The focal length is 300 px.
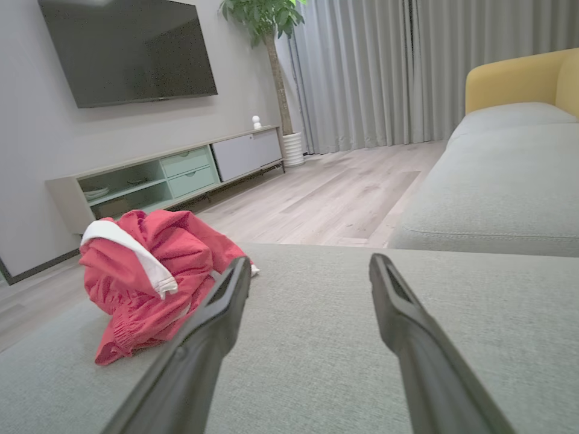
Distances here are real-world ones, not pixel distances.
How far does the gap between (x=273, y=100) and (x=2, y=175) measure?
8.563 ft

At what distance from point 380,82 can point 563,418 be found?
12.178 ft

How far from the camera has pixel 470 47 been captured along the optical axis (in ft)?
9.293

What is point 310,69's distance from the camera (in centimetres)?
374.3

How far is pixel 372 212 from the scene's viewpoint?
5.270 ft

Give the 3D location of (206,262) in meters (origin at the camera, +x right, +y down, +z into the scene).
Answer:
(-0.101, 0.056, 0.367)

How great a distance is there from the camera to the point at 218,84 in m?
2.921

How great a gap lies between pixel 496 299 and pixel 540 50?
134.69 inches

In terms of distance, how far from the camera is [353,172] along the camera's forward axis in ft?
8.585

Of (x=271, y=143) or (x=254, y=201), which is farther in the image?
(x=271, y=143)

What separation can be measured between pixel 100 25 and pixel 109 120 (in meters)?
0.584

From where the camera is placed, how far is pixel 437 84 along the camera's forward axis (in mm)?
3089

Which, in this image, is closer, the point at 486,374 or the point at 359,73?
the point at 486,374

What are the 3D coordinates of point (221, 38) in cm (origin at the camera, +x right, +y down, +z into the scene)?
(-63.5, -167.5, 294.9)

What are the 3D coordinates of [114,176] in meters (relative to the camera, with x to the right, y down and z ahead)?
(-1.187, -0.274, 2.104)

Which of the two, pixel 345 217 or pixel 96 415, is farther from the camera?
pixel 345 217

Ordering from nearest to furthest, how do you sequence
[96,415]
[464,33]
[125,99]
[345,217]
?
[96,415] → [345,217] → [125,99] → [464,33]

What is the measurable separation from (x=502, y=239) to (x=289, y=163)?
10.043 ft

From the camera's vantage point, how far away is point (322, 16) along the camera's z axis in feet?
11.372

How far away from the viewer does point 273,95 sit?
3580 mm

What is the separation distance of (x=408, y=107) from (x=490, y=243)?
3.242m

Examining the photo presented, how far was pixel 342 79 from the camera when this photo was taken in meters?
3.587

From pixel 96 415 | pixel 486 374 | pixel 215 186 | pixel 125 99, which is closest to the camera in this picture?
pixel 486 374
